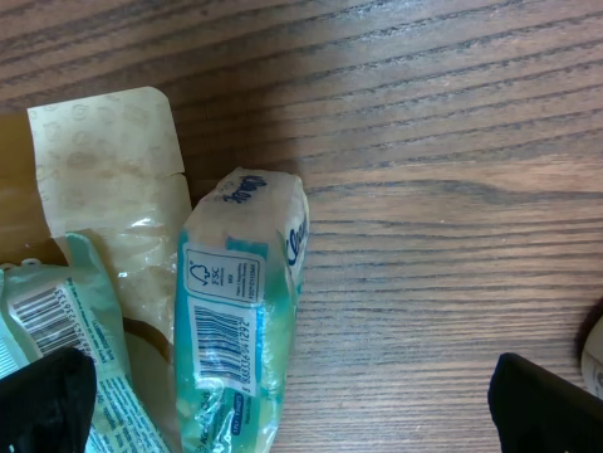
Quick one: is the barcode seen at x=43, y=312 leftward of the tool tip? yes
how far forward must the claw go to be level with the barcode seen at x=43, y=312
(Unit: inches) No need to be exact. 1 in or so.
